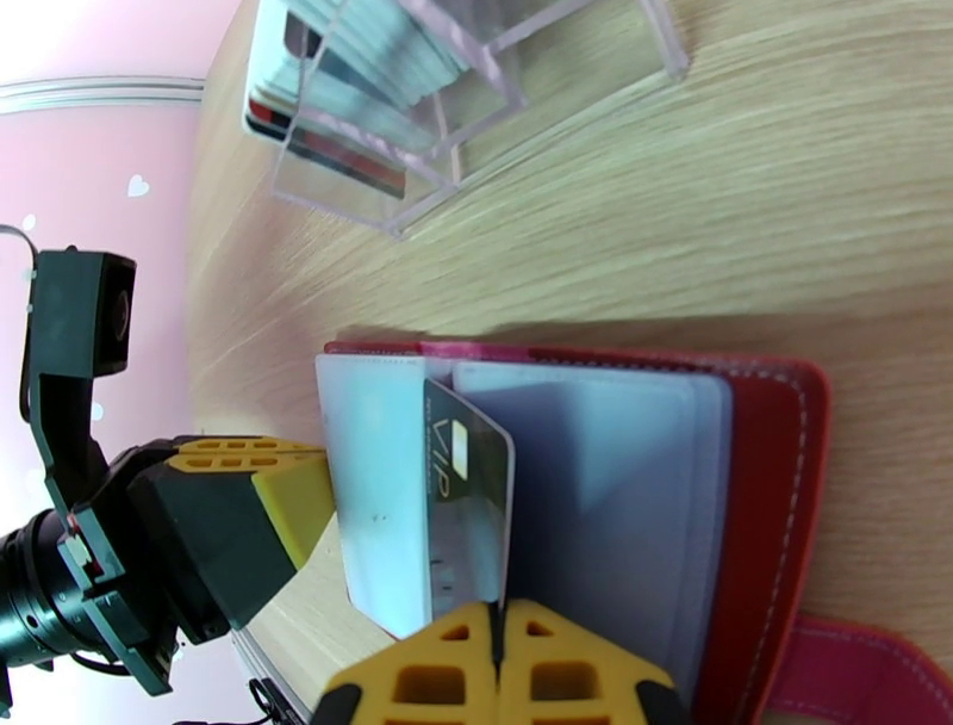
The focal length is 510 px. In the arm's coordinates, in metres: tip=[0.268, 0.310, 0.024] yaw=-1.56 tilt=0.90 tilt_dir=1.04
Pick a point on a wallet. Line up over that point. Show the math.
Wallet: pixel (666, 482)
Spot straight below the gripper: (538, 606)
Gap right in the picture ≈ 0.027 m
Gap up in the picture ≈ 0.033 m
Picture right, in the arm's axes = (cos(yaw), sin(yaw)) = (cos(-1.56), sin(-1.56)) = (0.011, -1.000)
Picture up, in the arm's axes = (-sin(yaw), cos(yaw)) = (1.000, 0.011)
Move = gap right · picture right + gap up · picture up = 0.027 · (0.011, -1.000) + 0.033 · (1.000, 0.011) = (0.033, -0.027) m
Goal = tip + move = (0.268, 0.310) + (0.033, -0.027) = (0.301, 0.283) m
Distance to move = √(0.033² + (-0.027)²) = 0.043 m
Lined up already (within 0.02 m)? 0.043 ≥ 0.02, so no
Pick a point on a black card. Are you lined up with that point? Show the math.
Black card: pixel (468, 448)
Spot straight below the gripper: (538, 606)
Gap right in the picture ≈ -0.017 m
Gap up in the picture ≈ 0.033 m
Picture right, in the arm's axes = (cos(yaw), sin(yaw)) = (cos(-1.56), sin(-1.56)) = (0.011, -1.000)
Picture up, in the arm's axes = (-sin(yaw), cos(yaw)) = (1.000, 0.011)
Move = gap right · picture right + gap up · picture up = -0.017 · (0.011, -1.000) + 0.033 · (1.000, 0.011) = (0.033, 0.017) m
Goal = tip + move = (0.268, 0.310) + (0.033, 0.017) = (0.301, 0.327) m
Distance to move = √(0.033² + 0.017²) = 0.037 m
Lined up (within 0.02 m)? 0.037 ≥ 0.02, so no
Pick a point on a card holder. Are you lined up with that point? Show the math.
Card holder: pixel (779, 396)
Spot straight below the gripper: (538, 606)
Gap right in the picture ≈ 0.045 m
Gap up in the picture ≈ 0.047 m
Picture right, in the arm's axes = (cos(yaw), sin(yaw)) = (cos(-1.56), sin(-1.56)) = (0.011, -1.000)
Picture up, in the arm's axes = (-sin(yaw), cos(yaw)) = (1.000, 0.011)
Move = gap right · picture right + gap up · picture up = 0.045 · (0.011, -1.000) + 0.047 · (1.000, 0.011) = (0.047, -0.044) m
Goal = tip + move = (0.268, 0.310) + (0.047, -0.044) = (0.315, 0.266) m
Distance to move = √(0.047² + (-0.044)²) = 0.064 m
Lined up (within 0.02 m)? 0.064 ≥ 0.02, so no
